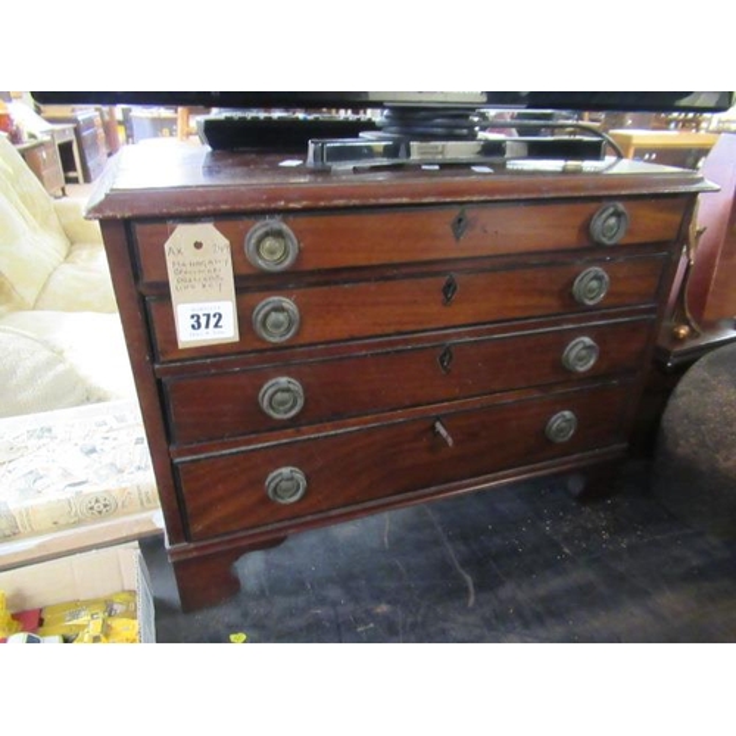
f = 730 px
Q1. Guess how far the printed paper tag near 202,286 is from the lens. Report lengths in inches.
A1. 28.0 inches

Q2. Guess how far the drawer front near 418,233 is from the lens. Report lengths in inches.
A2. 30.0 inches

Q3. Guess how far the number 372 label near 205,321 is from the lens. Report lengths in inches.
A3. 28.7 inches

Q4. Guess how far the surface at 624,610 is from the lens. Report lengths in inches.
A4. 37.5 inches

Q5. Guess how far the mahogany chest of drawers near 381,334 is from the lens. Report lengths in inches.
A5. 31.8 inches

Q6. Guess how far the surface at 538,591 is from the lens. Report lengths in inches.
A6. 38.6 inches

